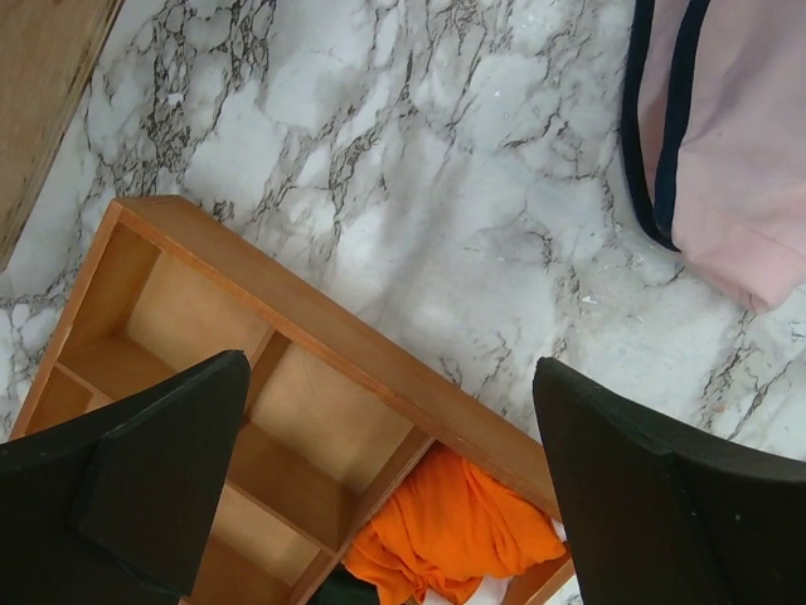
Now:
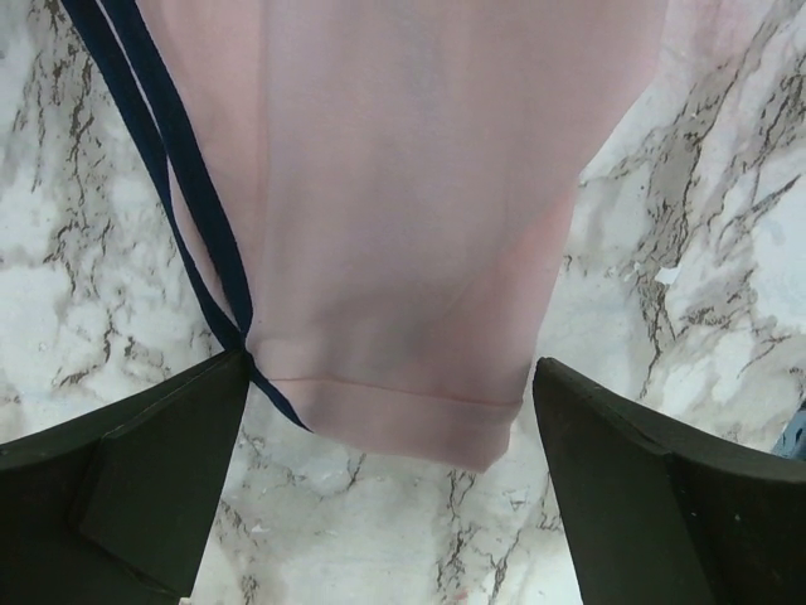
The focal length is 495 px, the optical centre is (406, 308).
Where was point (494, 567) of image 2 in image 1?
[755, 391]
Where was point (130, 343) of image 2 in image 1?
[564, 126]
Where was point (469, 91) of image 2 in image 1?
out of view
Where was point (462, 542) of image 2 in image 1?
[739, 358]
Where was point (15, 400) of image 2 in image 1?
[470, 151]
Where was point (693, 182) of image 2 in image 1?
out of view
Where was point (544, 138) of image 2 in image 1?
out of view
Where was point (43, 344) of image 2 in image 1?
[507, 114]
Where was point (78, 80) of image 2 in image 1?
out of view
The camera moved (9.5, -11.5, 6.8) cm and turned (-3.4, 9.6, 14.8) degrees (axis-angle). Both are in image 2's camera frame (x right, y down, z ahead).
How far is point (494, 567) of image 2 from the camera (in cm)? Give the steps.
Match in image 1: (755, 391)
Lens distortion: small
Corrected for the turn = (755, 391) rotated by (3.4, -9.6, -14.8) degrees = (648, 282)
Parallax in y = 282 - 567 = -285 px
Pixels from centre = 282 - 308 = -26 px
Depth = (focal length * move down - pixels from centre * move ahead) / parallax = (495 * (-11.5) - (-26) * 6.8) / (-285) = (-5692.5 - (-176.8)) / (-285) = -5515.7 / (-285) = 19.4 cm
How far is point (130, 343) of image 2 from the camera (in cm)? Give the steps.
Match in image 1: (564, 126)
Lens distortion: small
Corrected for the turn = (564, 126) rotated by (3.4, -9.6, -14.8) degrees = (426, 74)
Parallax in x = 426 - 130 = 296 px
Pixels from centre = 426 - 406 = 20 px
Depth = (focal length * move right - pixels from centre * move ahead) / parallax = (495 * 9.5 - 20 * 6.8) / 296 = (4702.5 - 136) / 296 = 4566.5 / 296 = 15.4 cm
